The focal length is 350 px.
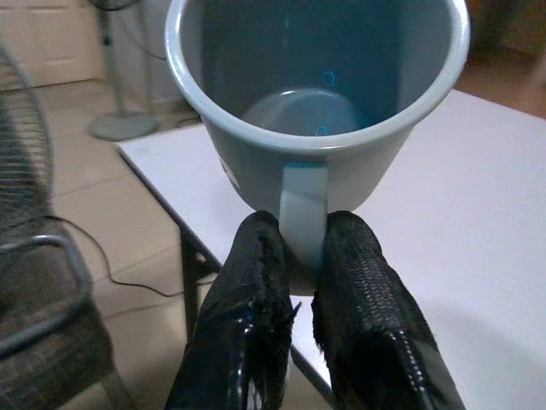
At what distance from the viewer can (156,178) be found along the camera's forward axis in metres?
0.396

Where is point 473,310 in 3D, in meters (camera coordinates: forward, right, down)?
(0.290, 0.169, 0.093)

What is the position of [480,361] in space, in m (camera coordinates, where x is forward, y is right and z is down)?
(0.253, 0.152, 0.119)

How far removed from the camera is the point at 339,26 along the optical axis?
13.5 centimetres

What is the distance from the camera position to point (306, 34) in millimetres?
141

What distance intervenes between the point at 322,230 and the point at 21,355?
553mm

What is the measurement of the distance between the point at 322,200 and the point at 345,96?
9.3cm

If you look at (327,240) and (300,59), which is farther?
(300,59)

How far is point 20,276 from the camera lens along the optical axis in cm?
54.3

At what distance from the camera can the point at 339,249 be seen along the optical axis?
0.073m

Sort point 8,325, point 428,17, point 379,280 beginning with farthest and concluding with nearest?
point 8,325, point 428,17, point 379,280

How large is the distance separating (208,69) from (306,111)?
5.5 cm

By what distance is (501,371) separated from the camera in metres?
0.249

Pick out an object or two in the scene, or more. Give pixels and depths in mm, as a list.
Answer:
- pale blue mug (320, 112): 160 mm

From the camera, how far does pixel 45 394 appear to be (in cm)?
47.4

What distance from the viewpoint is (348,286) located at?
0.064 m

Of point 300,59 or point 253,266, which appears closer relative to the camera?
point 253,266

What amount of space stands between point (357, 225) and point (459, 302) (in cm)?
27.0
